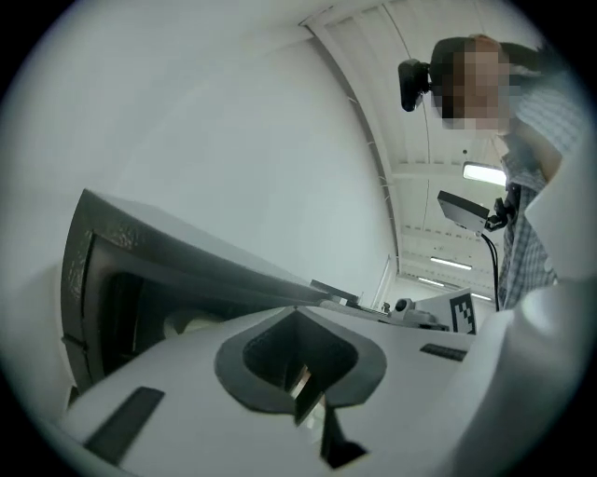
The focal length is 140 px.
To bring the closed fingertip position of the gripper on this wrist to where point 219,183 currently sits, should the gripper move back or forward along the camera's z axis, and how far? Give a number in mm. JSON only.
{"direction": "forward", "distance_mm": 329}

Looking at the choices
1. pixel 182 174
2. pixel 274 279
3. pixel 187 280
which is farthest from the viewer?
pixel 182 174

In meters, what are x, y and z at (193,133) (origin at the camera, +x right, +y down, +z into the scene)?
(-0.349, -0.347, 0.335)

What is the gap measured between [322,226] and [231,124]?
725 mm

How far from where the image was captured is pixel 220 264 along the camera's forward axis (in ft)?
0.331

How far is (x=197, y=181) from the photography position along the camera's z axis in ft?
1.259

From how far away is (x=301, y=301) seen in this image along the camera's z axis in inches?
6.77

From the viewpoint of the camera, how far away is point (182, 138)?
31.4cm

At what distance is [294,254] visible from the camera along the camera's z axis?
2.483 ft

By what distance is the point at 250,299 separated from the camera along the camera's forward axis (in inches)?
4.69

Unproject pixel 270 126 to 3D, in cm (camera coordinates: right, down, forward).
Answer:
(-12.7, -50.8, 53.1)

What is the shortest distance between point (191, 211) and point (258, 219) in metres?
0.260

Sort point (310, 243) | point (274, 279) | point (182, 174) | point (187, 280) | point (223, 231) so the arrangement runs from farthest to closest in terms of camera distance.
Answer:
point (310, 243)
point (223, 231)
point (182, 174)
point (274, 279)
point (187, 280)

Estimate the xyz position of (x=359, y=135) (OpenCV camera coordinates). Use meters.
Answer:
(0.607, -1.031, 1.159)

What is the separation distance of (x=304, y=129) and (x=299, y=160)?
205 mm

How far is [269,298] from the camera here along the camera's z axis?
134 mm

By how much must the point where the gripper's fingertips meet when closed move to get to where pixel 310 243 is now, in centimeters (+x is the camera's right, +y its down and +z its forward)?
(5.9, -2.0, 72.5)

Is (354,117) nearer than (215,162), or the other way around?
(215,162)

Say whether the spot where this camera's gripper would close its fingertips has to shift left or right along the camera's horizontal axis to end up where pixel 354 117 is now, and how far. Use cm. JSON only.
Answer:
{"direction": "right", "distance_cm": 54.0}

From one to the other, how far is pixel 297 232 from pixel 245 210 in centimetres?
30.6

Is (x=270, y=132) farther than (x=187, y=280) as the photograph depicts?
Yes

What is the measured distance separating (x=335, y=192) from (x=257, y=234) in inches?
25.40

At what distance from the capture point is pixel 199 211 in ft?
1.349

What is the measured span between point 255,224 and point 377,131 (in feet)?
5.661

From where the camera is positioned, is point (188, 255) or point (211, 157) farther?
point (211, 157)

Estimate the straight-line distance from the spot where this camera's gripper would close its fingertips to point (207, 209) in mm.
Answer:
478

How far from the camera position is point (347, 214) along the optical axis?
112.0cm
